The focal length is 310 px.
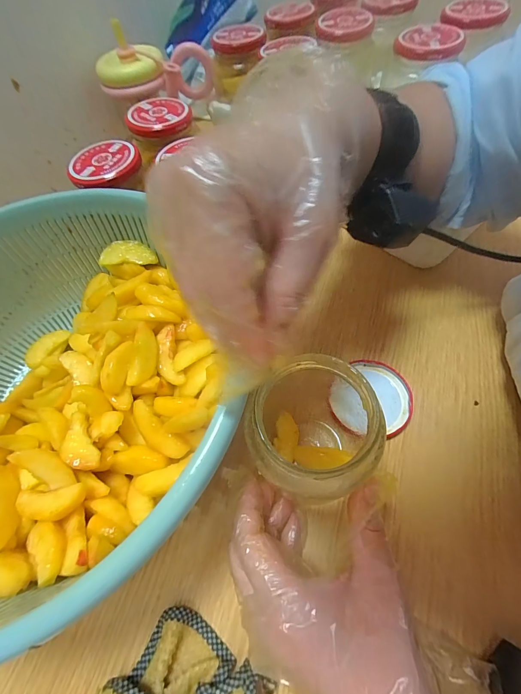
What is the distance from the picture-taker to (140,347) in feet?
0.825

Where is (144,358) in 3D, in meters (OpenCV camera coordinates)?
(-0.093, 0.009, 0.250)

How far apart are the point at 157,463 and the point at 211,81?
514mm

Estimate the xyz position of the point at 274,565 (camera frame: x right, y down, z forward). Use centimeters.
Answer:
(0.8, 12.0, 17.0)

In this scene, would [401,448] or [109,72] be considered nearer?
[401,448]

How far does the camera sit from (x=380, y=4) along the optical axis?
0.409 metres

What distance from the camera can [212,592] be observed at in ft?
0.740

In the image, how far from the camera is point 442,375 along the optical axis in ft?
0.942

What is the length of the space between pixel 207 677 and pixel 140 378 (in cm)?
19.9

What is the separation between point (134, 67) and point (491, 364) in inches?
22.78

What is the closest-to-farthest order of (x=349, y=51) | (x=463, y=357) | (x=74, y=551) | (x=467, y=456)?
1. (x=74, y=551)
2. (x=467, y=456)
3. (x=463, y=357)
4. (x=349, y=51)

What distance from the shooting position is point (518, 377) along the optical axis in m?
0.242

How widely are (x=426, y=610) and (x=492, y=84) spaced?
35.6cm

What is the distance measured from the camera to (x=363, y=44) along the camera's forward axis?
388 millimetres

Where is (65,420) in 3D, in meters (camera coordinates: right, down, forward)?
(-0.160, 0.060, 0.253)

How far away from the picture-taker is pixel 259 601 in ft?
0.545

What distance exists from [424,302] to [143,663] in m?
0.381

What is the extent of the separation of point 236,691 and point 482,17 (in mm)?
654

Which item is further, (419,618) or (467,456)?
(467,456)

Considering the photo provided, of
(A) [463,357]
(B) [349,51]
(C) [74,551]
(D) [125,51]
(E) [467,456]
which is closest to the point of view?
(C) [74,551]

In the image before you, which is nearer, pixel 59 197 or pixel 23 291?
pixel 59 197

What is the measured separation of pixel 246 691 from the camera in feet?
0.589

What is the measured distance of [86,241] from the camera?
30.5 cm
